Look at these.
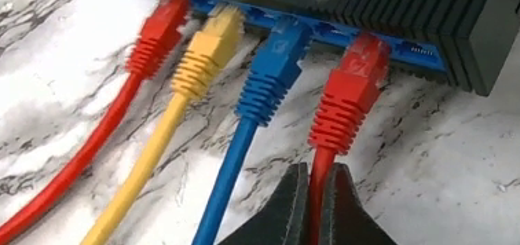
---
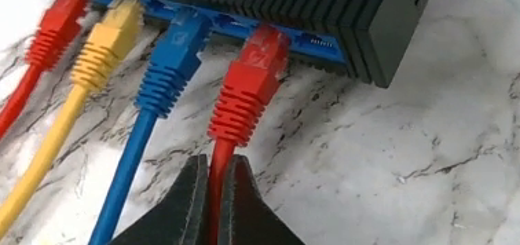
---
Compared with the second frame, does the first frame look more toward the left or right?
left
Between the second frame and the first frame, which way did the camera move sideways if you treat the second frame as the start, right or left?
left
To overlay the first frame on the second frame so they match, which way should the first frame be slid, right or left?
left
